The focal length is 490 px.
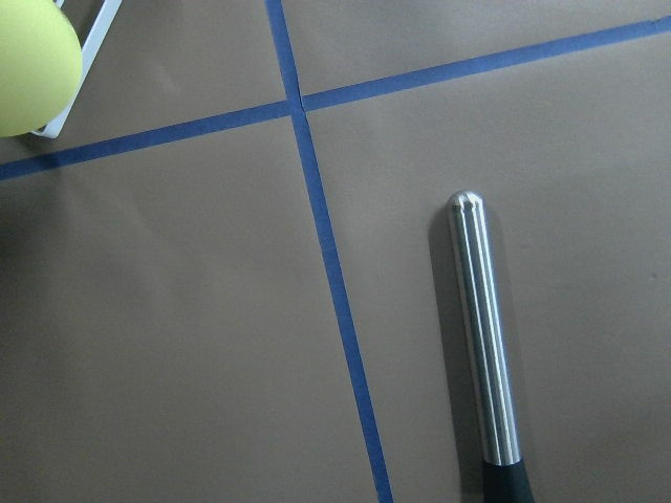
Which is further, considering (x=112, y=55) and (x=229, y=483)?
(x=229, y=483)

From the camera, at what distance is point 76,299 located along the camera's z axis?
31.7 cm

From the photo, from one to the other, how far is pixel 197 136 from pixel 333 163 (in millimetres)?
88

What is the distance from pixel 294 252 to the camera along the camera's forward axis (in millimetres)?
318

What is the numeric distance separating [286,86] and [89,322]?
0.653ft

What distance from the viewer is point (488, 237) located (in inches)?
12.13

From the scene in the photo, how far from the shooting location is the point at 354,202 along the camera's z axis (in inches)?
12.45

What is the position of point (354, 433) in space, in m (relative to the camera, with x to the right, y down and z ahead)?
(0.013, 0.121, 0.328)

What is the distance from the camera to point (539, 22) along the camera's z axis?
31.0 cm

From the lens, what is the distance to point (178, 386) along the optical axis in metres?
0.323

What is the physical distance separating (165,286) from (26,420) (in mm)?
130

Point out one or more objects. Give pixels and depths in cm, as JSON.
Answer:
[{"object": "steel muddler", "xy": [479, 326], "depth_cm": 30.9}]

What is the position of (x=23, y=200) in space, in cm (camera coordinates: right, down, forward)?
(-20.0, -3.4, 31.1)

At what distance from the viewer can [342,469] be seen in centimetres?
33.0

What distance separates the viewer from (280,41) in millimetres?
307

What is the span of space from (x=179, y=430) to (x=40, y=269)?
0.139 meters
